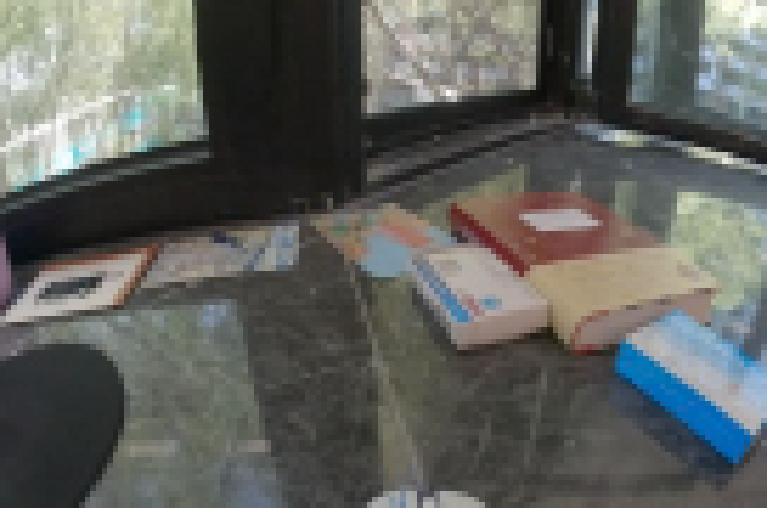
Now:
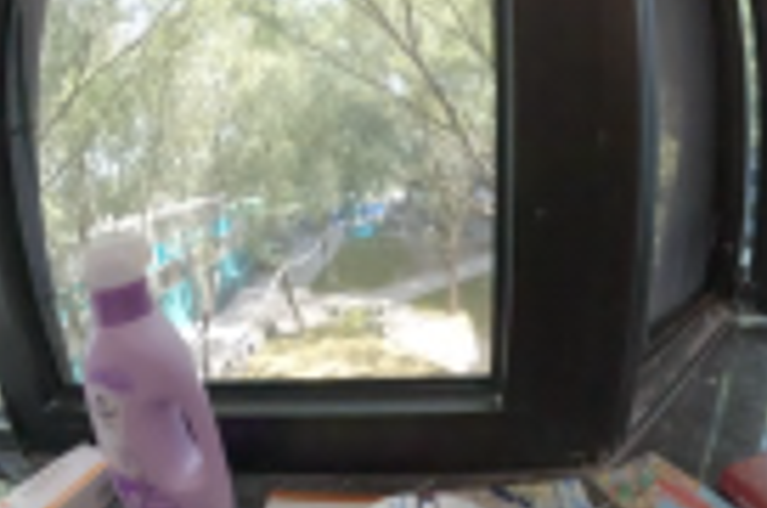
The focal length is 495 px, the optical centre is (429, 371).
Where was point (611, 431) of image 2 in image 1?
[338, 181]
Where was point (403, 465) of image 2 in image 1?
[143, 227]
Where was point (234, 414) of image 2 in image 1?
[20, 207]
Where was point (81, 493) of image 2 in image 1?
out of view
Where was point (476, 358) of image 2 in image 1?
[203, 123]
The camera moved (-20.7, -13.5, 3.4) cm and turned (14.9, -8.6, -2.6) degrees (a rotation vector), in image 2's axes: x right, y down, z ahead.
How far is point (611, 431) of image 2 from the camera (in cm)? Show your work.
Same point in image 1: (338, 181)
Lens distortion: too large to triangulate
Estimated depth ≈ 48.6 cm
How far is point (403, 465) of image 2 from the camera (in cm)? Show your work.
Same point in image 1: (143, 227)
Lens distortion: too large to triangulate
Estimated depth ≈ 48.9 cm
